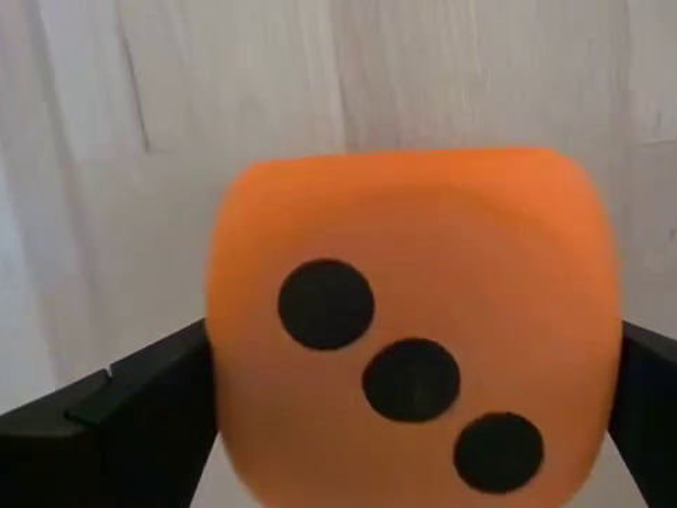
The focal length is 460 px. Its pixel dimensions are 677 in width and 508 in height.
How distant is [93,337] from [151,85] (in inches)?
3.48

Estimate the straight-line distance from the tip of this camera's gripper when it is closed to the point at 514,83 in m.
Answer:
0.09

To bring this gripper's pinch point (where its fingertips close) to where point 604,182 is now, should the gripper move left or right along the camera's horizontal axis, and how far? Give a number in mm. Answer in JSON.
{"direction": "right", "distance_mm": 69}

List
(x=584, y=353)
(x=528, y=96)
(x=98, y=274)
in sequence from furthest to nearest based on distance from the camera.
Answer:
1. (x=98, y=274)
2. (x=528, y=96)
3. (x=584, y=353)

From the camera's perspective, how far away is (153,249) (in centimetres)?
15.8

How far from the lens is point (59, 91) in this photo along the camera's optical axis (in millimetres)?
150

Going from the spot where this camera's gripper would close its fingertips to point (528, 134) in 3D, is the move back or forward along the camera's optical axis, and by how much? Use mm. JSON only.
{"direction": "forward", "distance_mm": 34}

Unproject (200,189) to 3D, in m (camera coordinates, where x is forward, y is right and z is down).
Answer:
(0.153, -0.045, -0.021)

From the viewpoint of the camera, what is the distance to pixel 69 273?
0.16 metres

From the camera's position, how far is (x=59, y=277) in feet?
0.53

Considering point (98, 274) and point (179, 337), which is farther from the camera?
point (98, 274)

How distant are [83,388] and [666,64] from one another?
0.17 meters

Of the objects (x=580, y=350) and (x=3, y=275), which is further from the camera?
(x=3, y=275)

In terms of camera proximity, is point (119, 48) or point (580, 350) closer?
point (580, 350)

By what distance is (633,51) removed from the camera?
0.14m

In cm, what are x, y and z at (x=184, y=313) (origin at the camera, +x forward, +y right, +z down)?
(16.2, -5.3, 2.1)

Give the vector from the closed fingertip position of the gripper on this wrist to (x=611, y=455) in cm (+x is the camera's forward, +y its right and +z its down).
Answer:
(5.3, 8.2, 5.6)

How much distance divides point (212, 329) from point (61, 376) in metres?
0.12

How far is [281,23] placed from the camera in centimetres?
14.1

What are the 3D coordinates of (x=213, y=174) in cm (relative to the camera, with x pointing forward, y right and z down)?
(15.1, -4.0, -2.6)

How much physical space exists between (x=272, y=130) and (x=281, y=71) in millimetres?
18

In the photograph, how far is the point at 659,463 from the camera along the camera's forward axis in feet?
0.25

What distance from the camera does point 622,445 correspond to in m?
0.09

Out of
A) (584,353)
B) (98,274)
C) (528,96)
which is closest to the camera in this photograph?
(584,353)

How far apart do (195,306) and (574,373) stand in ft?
0.40

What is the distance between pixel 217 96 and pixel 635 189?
0.452 ft

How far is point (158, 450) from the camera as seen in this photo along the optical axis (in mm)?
75
